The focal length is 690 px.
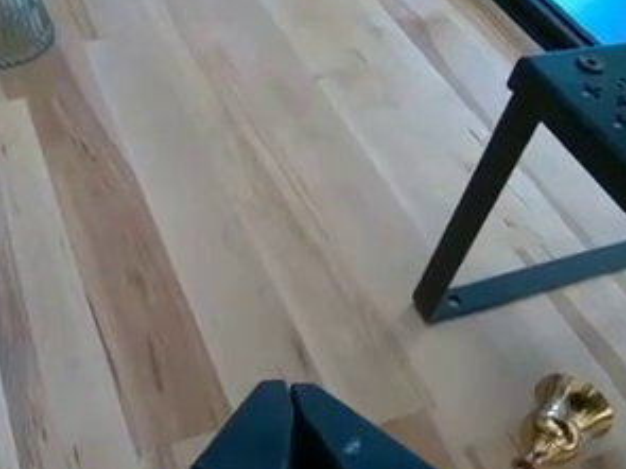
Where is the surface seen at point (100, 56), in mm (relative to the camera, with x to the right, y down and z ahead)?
(-132, -110, 423)

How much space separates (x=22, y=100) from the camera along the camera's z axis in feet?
1.255

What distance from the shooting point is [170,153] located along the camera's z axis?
1.241 ft

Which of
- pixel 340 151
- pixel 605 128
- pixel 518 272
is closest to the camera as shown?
pixel 605 128

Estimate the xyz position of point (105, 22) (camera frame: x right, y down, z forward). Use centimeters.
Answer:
(-13.7, -13.8, 44.7)

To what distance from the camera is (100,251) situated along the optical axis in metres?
0.324

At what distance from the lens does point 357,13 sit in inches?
20.16

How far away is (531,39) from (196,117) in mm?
271

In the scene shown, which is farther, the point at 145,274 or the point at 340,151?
the point at 340,151

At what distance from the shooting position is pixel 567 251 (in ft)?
1.278

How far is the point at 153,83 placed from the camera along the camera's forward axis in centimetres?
41.6

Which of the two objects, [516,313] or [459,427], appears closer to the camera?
[459,427]

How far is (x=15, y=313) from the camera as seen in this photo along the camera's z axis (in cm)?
29.1

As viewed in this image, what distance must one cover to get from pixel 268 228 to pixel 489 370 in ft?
0.419

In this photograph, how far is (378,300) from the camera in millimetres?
339

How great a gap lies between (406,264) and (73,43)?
9.81 inches

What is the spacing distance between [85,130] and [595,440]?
300mm

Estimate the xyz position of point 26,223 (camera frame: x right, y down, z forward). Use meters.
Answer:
(-0.141, -0.006, 0.326)

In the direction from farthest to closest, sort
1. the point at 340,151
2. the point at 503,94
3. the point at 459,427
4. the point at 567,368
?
the point at 503,94, the point at 340,151, the point at 567,368, the point at 459,427

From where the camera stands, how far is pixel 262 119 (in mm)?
413

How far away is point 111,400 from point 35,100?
0.198 meters

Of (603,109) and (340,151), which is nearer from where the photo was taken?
(603,109)
